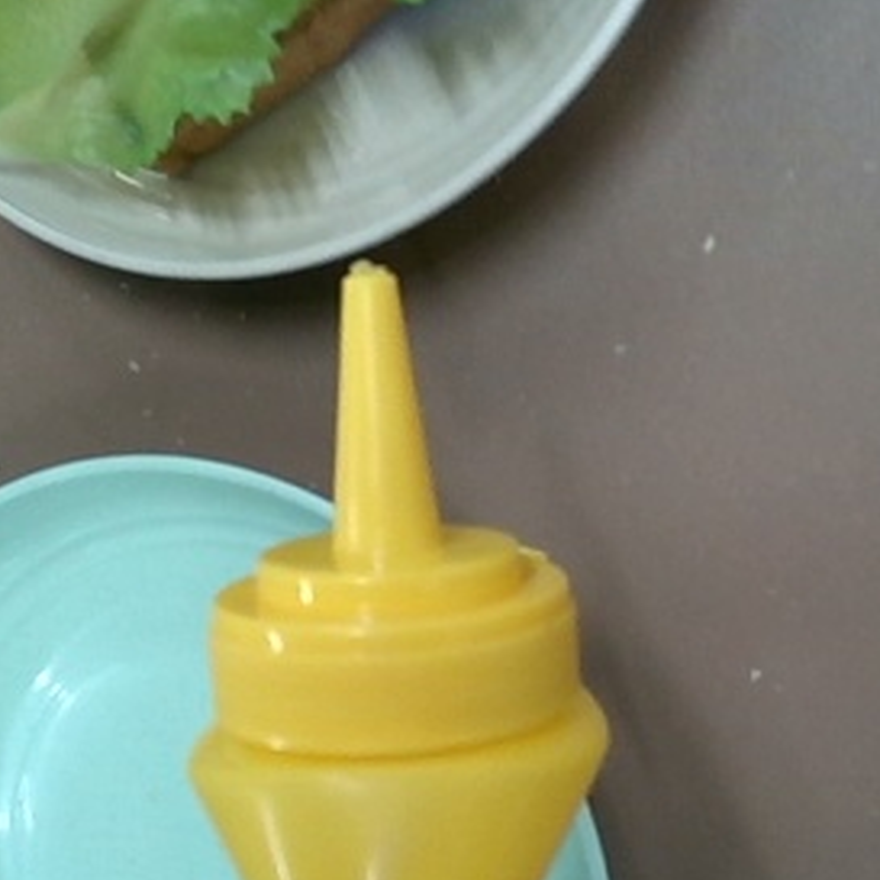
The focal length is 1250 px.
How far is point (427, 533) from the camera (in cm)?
13.3
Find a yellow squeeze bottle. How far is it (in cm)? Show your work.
Pixel: (398, 759)
Endpoints: (193, 762), (545, 866)
Span in the image = sqrt((545 - 193)**2 + (866 - 762)**2) = 367 px
True span ~ 3.8 cm
Distance = focal length * true span / span in the image = 1250 * 3.8 / 367 = 12.9 cm
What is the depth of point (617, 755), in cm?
26.3
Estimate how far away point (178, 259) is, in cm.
24.8
